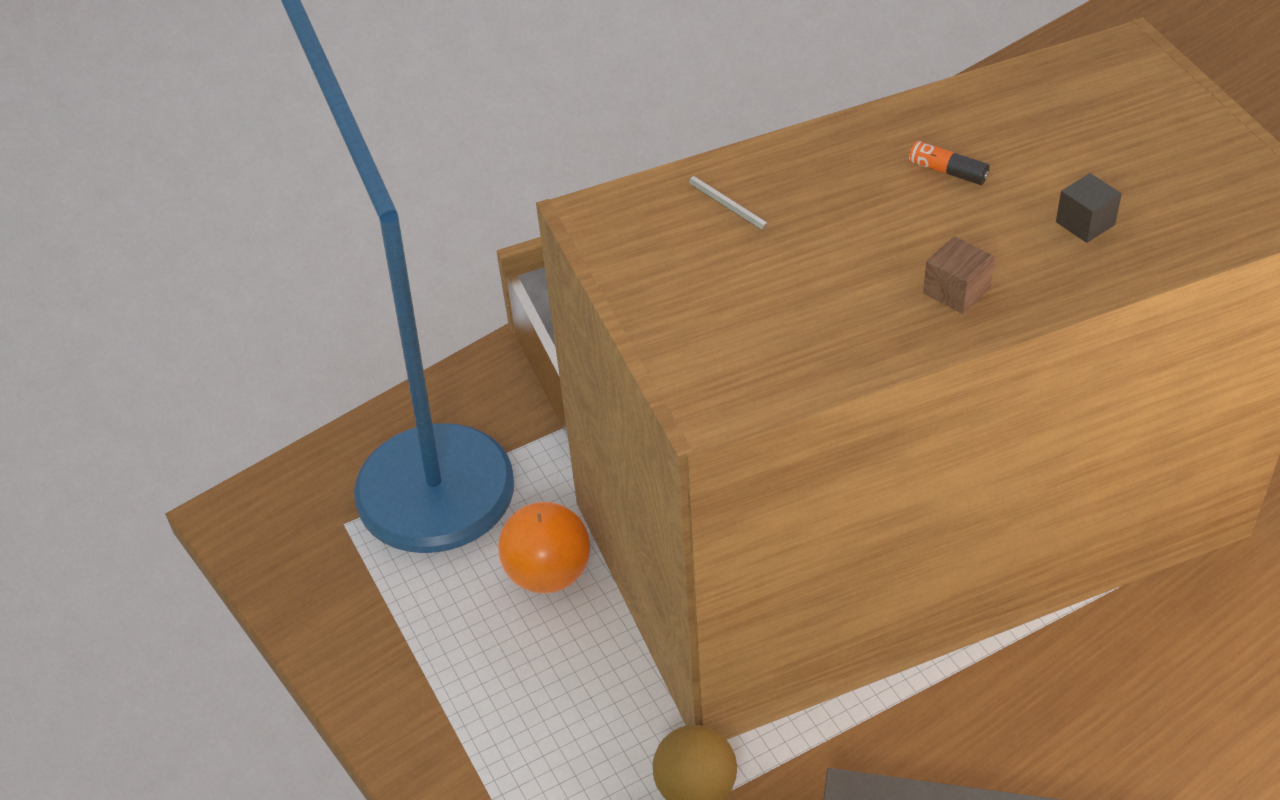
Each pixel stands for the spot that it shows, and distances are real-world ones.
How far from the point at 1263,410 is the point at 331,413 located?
174.4 centimetres

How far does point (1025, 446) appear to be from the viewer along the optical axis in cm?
103.4

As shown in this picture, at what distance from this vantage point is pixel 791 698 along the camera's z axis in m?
1.140

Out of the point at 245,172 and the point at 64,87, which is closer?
the point at 245,172

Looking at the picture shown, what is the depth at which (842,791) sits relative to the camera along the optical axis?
3.508 feet

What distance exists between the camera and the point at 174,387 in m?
2.663

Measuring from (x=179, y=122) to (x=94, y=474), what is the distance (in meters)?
0.873

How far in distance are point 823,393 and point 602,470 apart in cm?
24.8

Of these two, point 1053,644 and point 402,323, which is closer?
point 402,323

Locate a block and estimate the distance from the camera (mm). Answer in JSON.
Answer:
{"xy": [958, 274], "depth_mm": 957}

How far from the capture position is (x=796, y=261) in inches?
39.94

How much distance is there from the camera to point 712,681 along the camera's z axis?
3.557ft

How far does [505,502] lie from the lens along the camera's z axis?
1.282 meters

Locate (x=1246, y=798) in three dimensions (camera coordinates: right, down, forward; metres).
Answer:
(0.402, 0.264, 1.093)

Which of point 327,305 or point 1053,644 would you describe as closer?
point 1053,644

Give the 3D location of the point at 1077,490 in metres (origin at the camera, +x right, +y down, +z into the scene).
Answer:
(0.291, 0.060, 1.095)

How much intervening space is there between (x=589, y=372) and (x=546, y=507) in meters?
0.173

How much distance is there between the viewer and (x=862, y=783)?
1.072 m

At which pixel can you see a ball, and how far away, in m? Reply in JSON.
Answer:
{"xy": [694, 765], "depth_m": 1.072}
